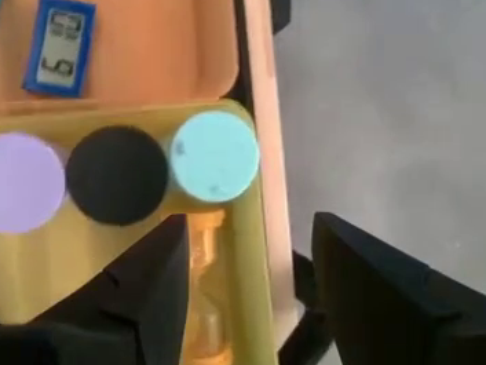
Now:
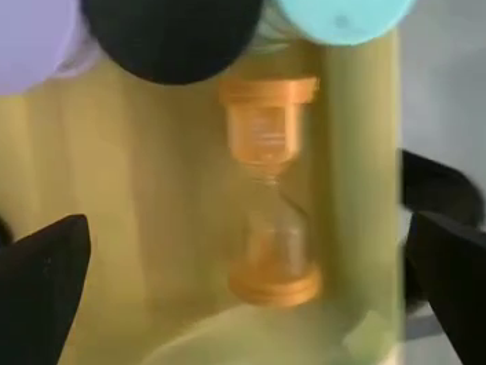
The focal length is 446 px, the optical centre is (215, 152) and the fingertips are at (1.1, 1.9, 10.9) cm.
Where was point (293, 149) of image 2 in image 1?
[209, 259]
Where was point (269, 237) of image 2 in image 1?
[195, 324]
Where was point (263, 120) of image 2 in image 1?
[191, 238]
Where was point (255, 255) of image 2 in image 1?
[184, 337]
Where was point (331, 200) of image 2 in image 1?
[240, 296]
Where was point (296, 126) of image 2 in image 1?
[211, 243]
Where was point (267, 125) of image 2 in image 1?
[193, 242]
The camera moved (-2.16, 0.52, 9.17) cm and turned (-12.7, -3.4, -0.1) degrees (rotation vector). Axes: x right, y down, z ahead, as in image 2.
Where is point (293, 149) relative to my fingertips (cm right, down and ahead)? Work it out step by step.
In image 1: (209, 259)
Lens distortion: small
With the camera's turn undone = (209, 259) rotated by (12.7, 3.4, 0.1) degrees = (235, 158)
Parallax in x = 235 - 293 = -58 px
Pixels from centre = 235 - 215 = 20 px
Depth = (focal length * move right - pixels from centre * move ahead) / parallax = (446 * (-2.16) - 20 * 9.17) / (-58) = (-963.36 - 183.4) / (-58) = -1146.76 / (-58) = 19.8 cm
Right of the camera = (x - centre x) * depth / focal length = (293 - 215) * 19.8 / 446 = 3.5 cm
Down from the camera = (y - centre y) * depth / focal length = (149 - 152) * 19.8 / 446 = -0.1 cm
From the fingertips = (right, down, depth) - fingertips = (3.5, -0.1, 19.8) - (1.1, 1.9, 10.9) = (2.4, -2.0, 8.9) cm
Between the fingers? no
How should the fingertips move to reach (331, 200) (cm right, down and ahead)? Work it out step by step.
In image 1: (240, 296)
Lens distortion: small
With the camera's turn undone = (240, 296) rotated by (12.7, 3.4, 0.1) degrees = (265, 193)
Parallax in x = 265 - 331 = -66 px
Pixels from centre = 265 - 215 = 50 px
Depth = (focal length * move right - pixels from centre * move ahead) / parallax = (446 * (-2.16) - 50 * 9.17) / (-66) = (-963.36 - 458.5) / (-66) = -1421.86 / (-66) = 21.5 cm
Right of the camera = (x - centre x) * depth / focal length = (331 - 215) * 21.5 / 446 = 5.6 cm
Down from the camera = (y - centre y) * depth / focal length = (200 - 152) * 21.5 / 446 = 2.3 cm
From the fingertips = (right, down, depth) - fingertips = (5.6, 2.3, 21.5) - (1.1, 1.9, 10.9) = (4.5, 0.4, 10.6) cm
Between the fingers? no
